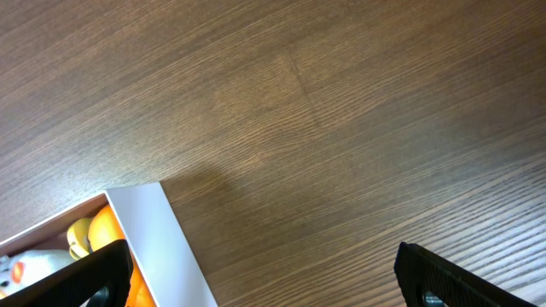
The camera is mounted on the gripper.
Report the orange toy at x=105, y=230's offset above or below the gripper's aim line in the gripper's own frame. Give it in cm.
down 10.0
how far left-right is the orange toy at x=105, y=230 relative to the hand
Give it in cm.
left 15.3
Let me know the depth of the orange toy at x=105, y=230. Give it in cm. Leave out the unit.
25.4
